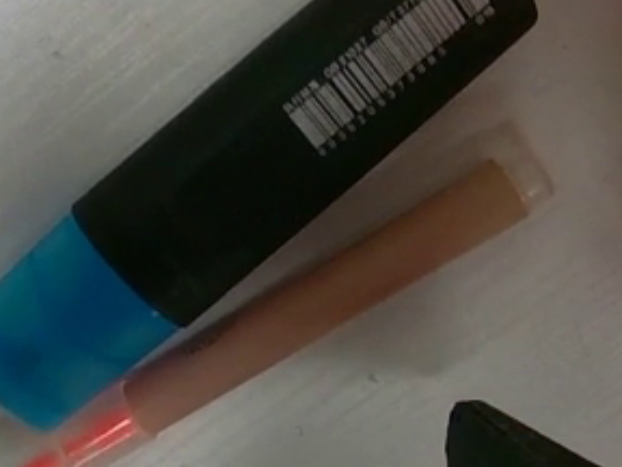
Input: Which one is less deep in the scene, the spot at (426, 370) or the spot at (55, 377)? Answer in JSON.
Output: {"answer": "spot at (55, 377)"}
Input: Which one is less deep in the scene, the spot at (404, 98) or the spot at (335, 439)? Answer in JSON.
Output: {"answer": "spot at (404, 98)"}
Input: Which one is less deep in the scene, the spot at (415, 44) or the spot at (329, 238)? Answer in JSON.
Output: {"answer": "spot at (415, 44)"}
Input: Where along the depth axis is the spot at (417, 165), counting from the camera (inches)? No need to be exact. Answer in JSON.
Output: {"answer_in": 6}
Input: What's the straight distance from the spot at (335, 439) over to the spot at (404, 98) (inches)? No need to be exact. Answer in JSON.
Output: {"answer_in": 3}
